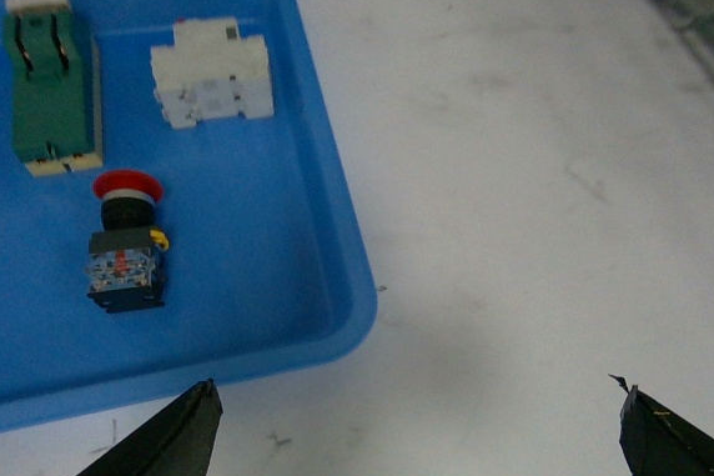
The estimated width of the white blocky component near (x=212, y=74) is 7 cm.
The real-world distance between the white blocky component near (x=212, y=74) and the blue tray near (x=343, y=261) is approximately 16 cm.
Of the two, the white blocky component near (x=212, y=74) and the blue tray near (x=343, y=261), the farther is the white blocky component.
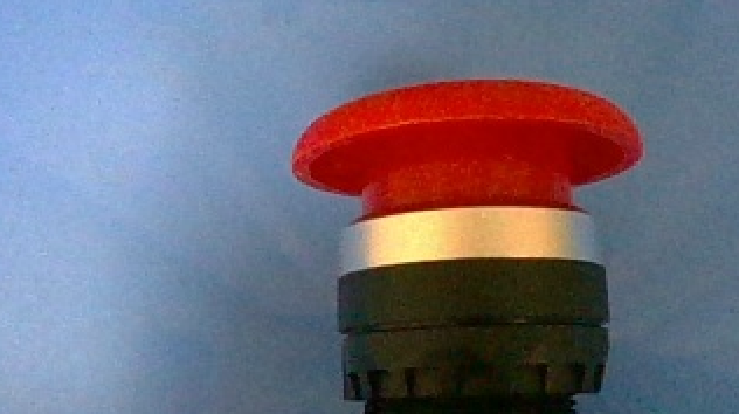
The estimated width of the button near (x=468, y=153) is 1 cm.
